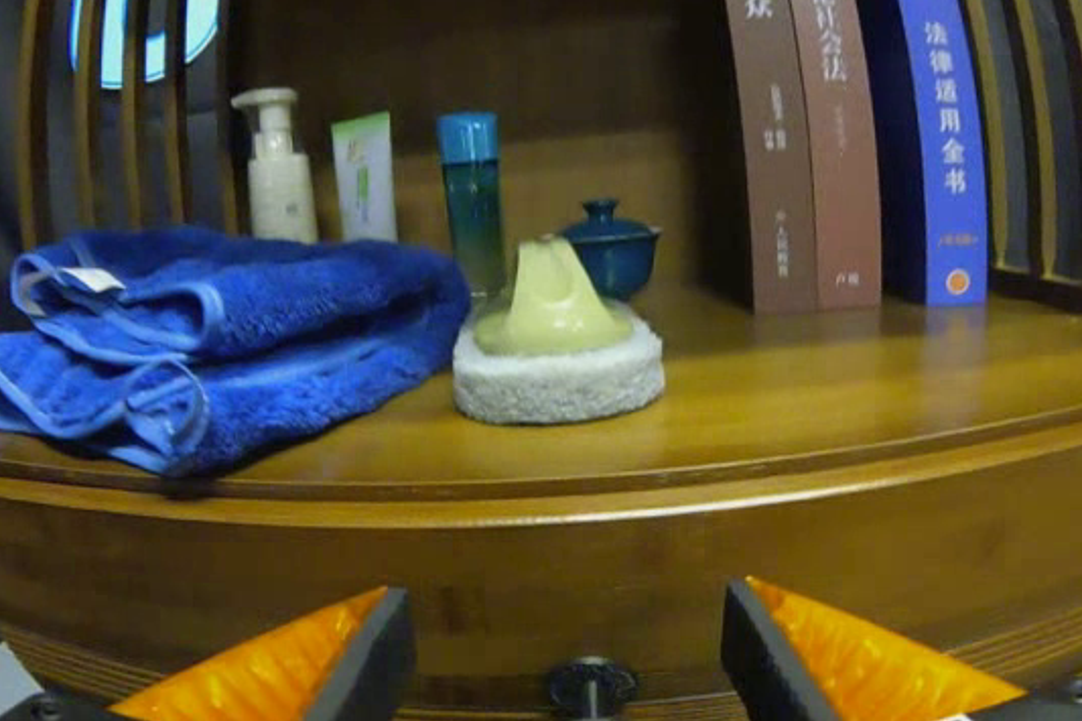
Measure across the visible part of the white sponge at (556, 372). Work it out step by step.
True span ≈ 7.0 cm
Edges: (454, 380), (661, 365)
Span in pixels = √((661 - 454)² + (380 - 365)²) = 208 px
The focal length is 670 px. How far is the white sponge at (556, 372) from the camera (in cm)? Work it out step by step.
Distance = focal length · true span / span in pixels = 670 · 7.0 / 208 = 22.5 cm
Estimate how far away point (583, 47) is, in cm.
47.6
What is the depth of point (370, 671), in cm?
10.5
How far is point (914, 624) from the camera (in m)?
0.16
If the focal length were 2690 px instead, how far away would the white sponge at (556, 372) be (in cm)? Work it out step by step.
Distance = focal length · true span / span in pixels = 2690 · 7.0 / 208 = 90.5 cm
